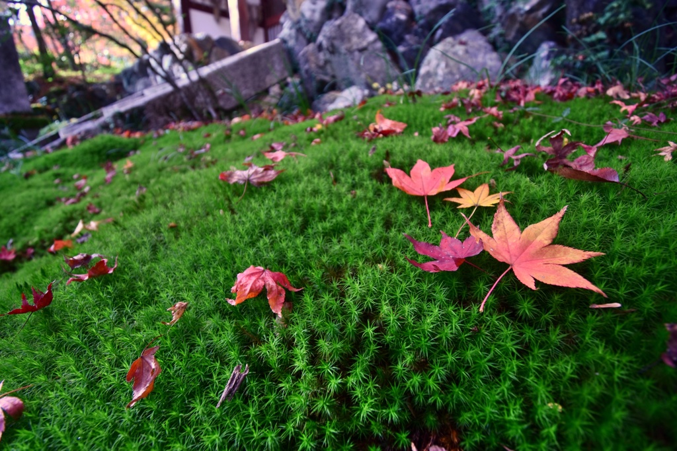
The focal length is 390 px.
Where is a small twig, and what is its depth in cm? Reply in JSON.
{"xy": [233, 383], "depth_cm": 18.0}
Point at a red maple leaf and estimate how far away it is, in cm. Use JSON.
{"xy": [533, 251], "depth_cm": 19.0}
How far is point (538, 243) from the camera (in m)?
0.190
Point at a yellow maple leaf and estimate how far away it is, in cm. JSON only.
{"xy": [477, 197], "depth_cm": 24.3}
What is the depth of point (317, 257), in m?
0.236
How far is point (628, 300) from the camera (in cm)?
17.8
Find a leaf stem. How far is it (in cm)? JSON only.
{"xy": [492, 287], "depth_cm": 17.9}
